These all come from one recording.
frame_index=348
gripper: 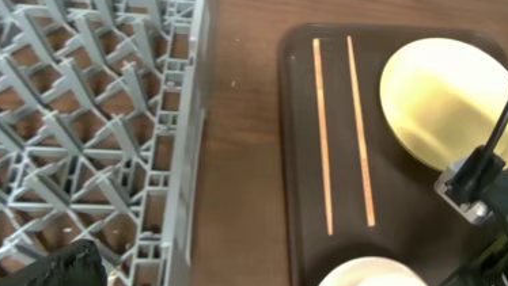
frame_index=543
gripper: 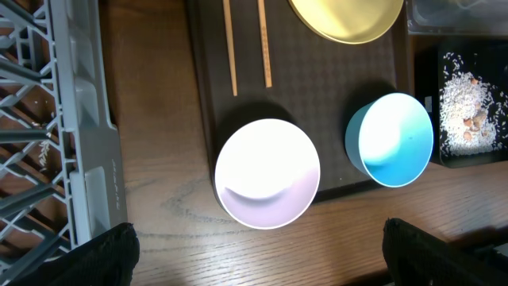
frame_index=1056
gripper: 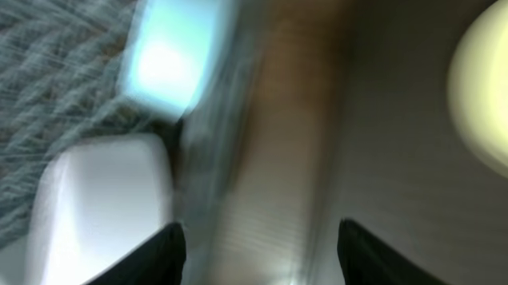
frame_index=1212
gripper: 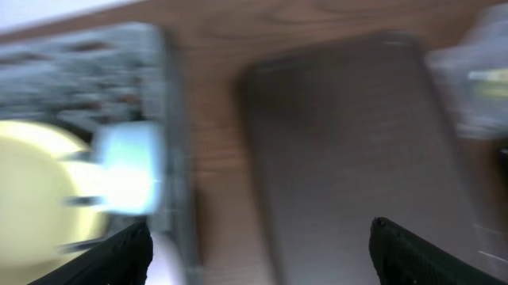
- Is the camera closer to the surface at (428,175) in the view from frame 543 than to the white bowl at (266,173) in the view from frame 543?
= no
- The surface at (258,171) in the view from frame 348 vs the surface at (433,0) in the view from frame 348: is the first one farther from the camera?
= no
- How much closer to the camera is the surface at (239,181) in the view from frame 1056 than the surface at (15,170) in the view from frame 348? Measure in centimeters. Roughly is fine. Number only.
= 16
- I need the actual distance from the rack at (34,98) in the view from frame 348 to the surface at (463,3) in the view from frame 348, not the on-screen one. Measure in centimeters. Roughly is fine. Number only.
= 55
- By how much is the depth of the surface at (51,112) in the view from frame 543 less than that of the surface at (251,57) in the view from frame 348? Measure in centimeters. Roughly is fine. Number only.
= 27
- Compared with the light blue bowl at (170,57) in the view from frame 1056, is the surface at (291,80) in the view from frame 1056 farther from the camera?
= yes
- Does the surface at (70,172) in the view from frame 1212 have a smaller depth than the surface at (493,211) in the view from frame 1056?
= no
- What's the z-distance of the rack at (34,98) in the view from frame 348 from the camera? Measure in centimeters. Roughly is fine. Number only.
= 47
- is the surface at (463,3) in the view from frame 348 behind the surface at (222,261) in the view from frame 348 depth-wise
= yes
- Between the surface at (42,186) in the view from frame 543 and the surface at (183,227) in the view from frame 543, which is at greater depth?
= surface at (183,227) in the view from frame 543
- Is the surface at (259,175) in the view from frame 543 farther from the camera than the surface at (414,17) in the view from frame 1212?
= no
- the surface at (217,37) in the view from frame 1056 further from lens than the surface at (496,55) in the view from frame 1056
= no
